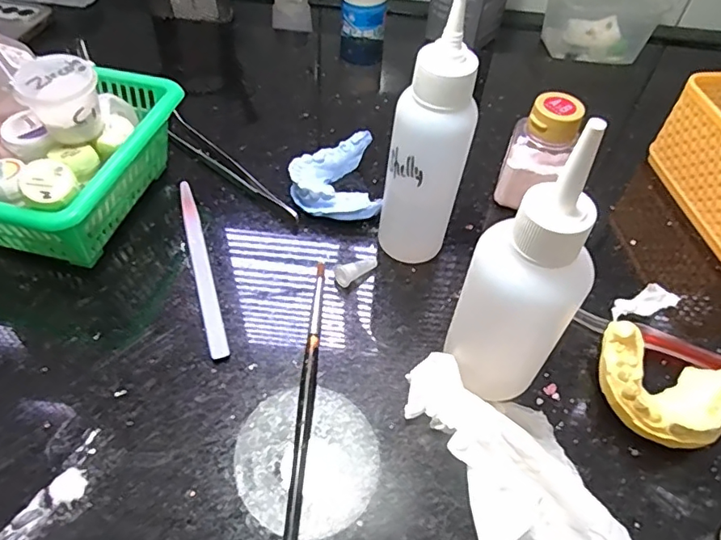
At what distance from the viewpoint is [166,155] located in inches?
13.77

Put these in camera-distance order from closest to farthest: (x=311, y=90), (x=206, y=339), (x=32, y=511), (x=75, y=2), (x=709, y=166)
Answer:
(x=32, y=511), (x=206, y=339), (x=709, y=166), (x=75, y=2), (x=311, y=90)

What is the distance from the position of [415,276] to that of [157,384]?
0.152 metres

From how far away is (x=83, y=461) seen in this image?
233 mm

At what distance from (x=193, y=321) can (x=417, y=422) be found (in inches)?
5.06

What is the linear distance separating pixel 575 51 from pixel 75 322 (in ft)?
1.601

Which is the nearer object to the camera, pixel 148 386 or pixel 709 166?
pixel 148 386

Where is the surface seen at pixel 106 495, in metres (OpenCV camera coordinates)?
(-0.109, 0.096, 0.224)

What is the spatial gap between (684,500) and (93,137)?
34.8 cm

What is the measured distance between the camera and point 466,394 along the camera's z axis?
0.795 ft

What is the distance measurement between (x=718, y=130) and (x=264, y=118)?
47.4 centimetres

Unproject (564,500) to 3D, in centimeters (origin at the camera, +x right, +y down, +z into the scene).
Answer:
(8.8, 9.9, 22.5)

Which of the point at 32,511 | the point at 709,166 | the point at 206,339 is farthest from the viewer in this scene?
the point at 709,166

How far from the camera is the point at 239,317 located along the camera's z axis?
286 mm

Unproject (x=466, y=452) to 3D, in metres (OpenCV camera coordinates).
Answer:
(0.046, 0.079, 0.226)

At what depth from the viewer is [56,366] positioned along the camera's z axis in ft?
0.854

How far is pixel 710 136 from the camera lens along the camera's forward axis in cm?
33.0

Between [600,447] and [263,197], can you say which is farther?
[263,197]

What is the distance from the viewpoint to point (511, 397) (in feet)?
0.841

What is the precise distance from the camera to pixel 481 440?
0.233 metres

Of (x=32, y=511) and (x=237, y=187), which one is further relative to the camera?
(x=237, y=187)

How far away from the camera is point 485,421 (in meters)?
0.237

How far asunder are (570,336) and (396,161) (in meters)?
0.135
